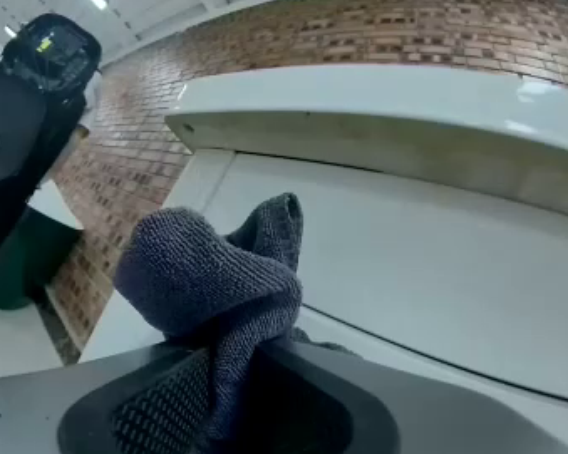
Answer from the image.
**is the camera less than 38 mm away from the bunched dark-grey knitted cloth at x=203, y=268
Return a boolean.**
False

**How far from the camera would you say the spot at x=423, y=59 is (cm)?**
86.8

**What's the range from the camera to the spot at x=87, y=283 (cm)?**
94.7

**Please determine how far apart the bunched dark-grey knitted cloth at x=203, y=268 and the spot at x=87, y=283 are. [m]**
1.251

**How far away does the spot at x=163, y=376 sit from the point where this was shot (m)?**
0.066

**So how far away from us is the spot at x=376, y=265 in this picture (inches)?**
6.2

